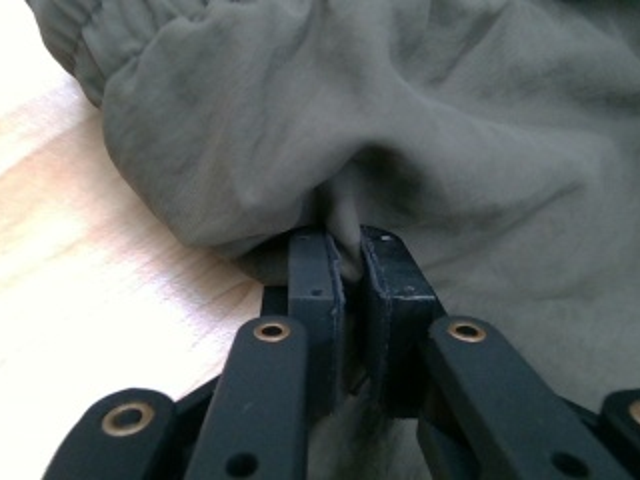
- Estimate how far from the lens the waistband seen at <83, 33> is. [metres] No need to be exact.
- Roughly 0.09 metres.
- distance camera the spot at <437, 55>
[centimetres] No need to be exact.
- 16 centimetres from the camera.
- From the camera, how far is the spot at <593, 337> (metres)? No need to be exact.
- It's roughly 0.12 metres from the lens.
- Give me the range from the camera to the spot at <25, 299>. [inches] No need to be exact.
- Its depth is about 4 inches.
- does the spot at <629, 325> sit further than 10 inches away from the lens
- Nope
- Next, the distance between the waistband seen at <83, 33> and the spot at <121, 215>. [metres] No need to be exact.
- About 0.05 metres apart.
